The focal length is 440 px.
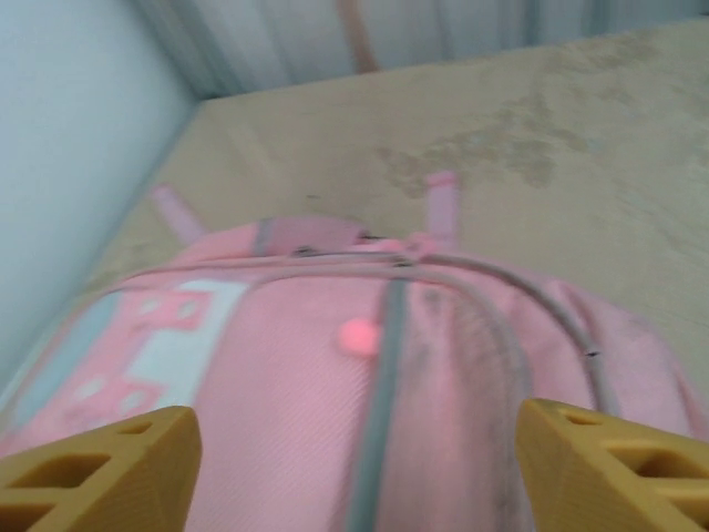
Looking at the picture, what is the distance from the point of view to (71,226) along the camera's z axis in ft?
1.739

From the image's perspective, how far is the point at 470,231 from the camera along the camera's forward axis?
0.359m

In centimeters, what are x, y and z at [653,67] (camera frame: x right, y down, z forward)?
(28.6, -18.8, 40.7)

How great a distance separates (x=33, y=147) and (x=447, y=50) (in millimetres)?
524

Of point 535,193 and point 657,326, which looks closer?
point 657,326

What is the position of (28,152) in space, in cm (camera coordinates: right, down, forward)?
(-36.2, -12.7, 48.2)

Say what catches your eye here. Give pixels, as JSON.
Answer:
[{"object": "pink fabric", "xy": [300, 388]}]

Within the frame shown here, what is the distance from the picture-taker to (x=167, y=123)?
688 millimetres

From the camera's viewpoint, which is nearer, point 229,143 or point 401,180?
point 401,180

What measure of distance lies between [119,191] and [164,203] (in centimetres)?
12.0

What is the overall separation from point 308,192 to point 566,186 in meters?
0.243

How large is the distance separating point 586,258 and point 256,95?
1.641ft

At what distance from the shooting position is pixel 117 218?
0.564 metres

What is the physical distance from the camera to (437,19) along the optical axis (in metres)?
0.555

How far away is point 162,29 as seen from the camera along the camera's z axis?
2.135 ft

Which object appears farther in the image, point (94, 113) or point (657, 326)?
point (94, 113)

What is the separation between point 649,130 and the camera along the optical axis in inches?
14.31

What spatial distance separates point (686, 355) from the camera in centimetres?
25.6
